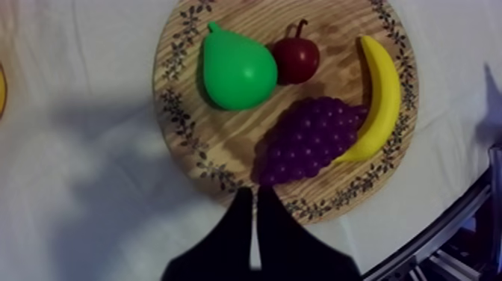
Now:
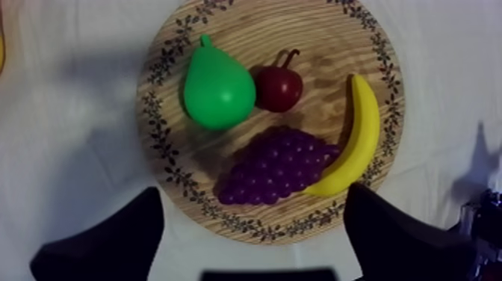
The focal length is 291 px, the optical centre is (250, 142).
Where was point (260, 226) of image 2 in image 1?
[305, 205]
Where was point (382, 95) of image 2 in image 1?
[392, 51]
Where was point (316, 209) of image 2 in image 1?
[356, 176]
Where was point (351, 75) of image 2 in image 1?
[359, 38]
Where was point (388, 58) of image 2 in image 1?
[389, 15]
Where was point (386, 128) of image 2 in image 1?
[403, 83]
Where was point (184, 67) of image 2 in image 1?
[198, 57]
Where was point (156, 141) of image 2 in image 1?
[183, 138]
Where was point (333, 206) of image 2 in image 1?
[372, 169]
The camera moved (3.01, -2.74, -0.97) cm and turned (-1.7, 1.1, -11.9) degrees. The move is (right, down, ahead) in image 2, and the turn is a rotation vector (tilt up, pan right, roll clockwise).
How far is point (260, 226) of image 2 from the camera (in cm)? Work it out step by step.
Same point in image 1: (305, 205)
Lens distortion: small
With the camera's turn undone = (305, 205) rotated by (1.7, -1.1, 11.9) degrees = (286, 205)
Shift in x = 286 - 260 = 26 px
Pixels from centre = 286 - 250 = 36 px
Depth = (focal length × move right - pixels from centre × move ahead) / shift = (291 × 3.01 - 36 × (-0.97)) / 26 = (875.91 - (-34.92)) / 26 = 910.83 / 26 = 35.0 cm
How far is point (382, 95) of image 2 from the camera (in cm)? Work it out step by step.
Same point in image 1: (392, 51)
Lens distortion: too large to triangulate
Depth ≈ 34.3 cm
